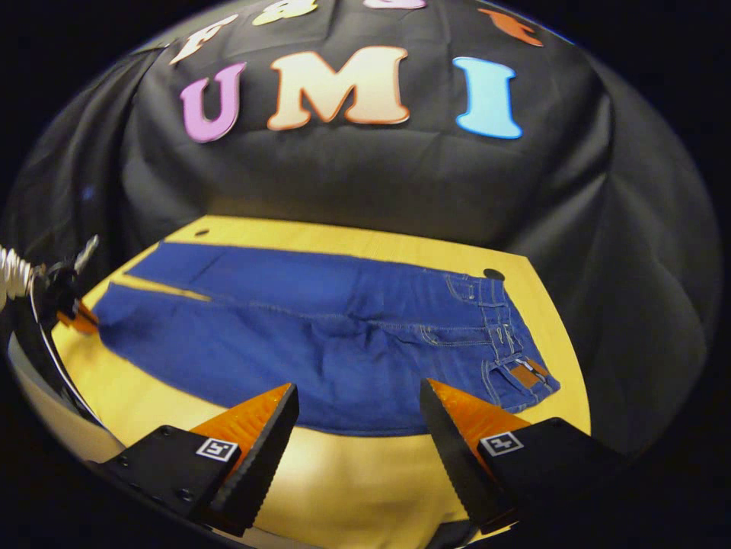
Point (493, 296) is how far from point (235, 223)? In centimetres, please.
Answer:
78.5 cm
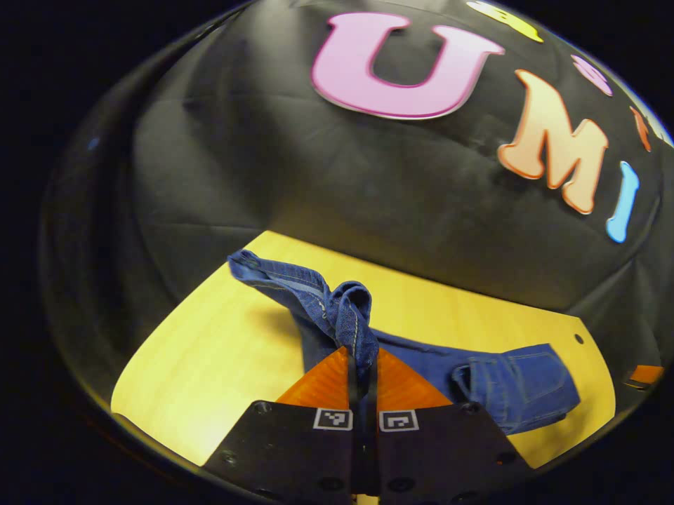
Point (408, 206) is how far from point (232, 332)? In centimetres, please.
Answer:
38.1 cm
